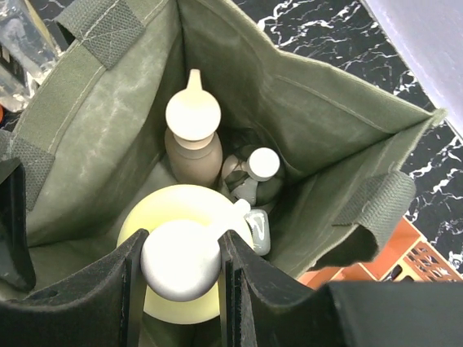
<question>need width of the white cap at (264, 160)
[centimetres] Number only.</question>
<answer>3.3</answer>
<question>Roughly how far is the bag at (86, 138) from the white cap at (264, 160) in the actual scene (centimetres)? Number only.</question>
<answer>16.6</answer>
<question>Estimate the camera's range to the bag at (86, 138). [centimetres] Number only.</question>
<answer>23.6</answer>
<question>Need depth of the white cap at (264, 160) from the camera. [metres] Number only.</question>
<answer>0.315</answer>
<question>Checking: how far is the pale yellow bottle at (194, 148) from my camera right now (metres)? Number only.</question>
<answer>0.318</answer>
